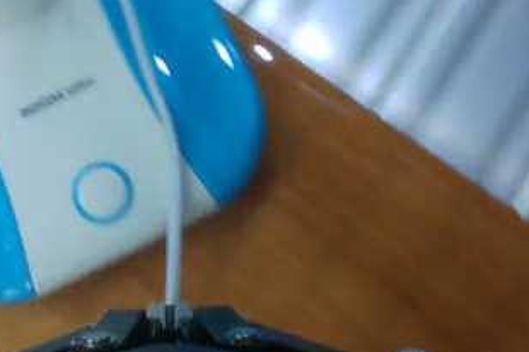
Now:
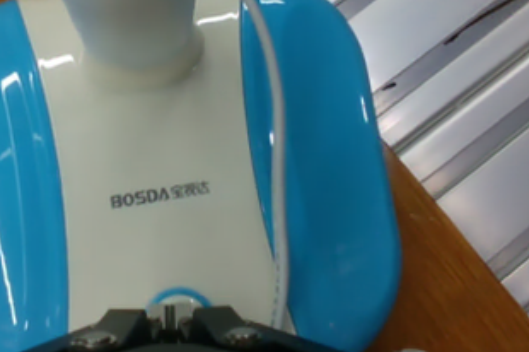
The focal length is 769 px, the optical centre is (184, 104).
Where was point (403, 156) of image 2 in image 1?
[247, 18]
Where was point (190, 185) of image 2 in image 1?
[78, 82]
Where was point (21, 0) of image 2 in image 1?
out of view
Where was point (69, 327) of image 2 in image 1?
[16, 219]
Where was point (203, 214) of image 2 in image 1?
[96, 103]
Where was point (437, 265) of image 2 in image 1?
[294, 95]
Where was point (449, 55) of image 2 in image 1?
out of view
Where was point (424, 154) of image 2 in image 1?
[262, 14]
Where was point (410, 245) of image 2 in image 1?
[269, 86]
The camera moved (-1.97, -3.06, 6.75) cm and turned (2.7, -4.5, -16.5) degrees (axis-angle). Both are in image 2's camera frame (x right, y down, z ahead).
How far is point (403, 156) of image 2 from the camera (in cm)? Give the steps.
Match in image 1: (247, 18)
Lens distortion: small
Corrected for the turn = (247, 18) rotated by (-2.7, 4.5, 16.5) degrees = (324, 84)
Disparity in x = 324 - 403 = -79 px
Pixels from centre = 324 - 184 = 140 px
Depth = (focal length * move right - pixels from centre * move ahead) / disparity = (769 * (-1.97) - 140 * 6.75) / (-79) = (-1514.93 - 945) / (-79) = -2459.93 / (-79) = 31.1 cm
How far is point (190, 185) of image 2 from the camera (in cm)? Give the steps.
Match in image 1: (78, 82)
Lens distortion: small
Corrected for the turn = (78, 82) rotated by (-2.7, 4.5, 16.5) degrees = (144, 97)
Disparity in y = 97 - 185 = -88 px
Pixels from centre = 97 - 104 = -7 px
Depth = (focal length * move down - pixels from centre * move ahead) / disparity = (769 * (-3.06) - (-7) * 6.75) / (-88) = (-2353.14 - (-47.25)) / (-88) = -2305.89 / (-88) = 26.2 cm
